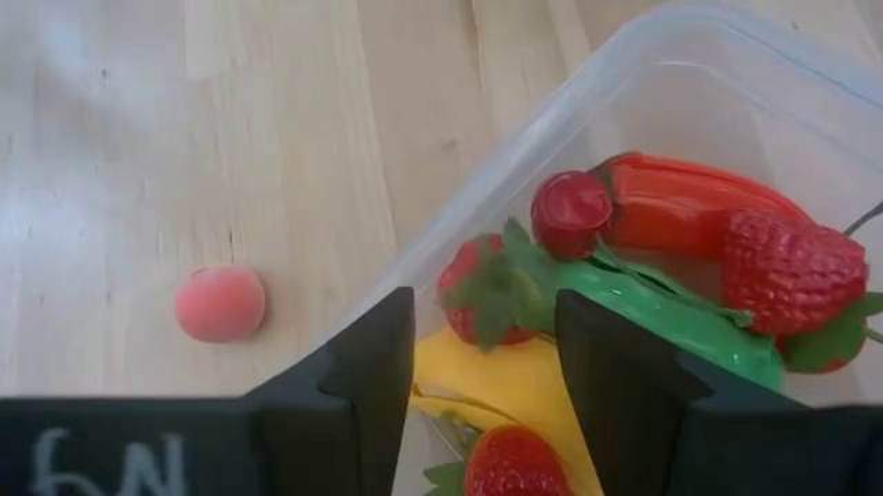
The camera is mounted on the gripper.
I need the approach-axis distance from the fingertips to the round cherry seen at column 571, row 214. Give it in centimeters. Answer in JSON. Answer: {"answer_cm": 3}
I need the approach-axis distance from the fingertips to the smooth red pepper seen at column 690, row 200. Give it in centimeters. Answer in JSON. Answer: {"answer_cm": 3}
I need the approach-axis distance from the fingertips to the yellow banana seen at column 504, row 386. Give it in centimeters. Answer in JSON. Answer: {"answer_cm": 1}
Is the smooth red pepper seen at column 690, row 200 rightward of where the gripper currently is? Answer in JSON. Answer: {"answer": true}
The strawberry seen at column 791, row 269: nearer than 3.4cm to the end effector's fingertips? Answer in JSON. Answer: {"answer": false}
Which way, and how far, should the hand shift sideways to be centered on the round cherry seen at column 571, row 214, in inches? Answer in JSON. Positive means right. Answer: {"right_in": 1}
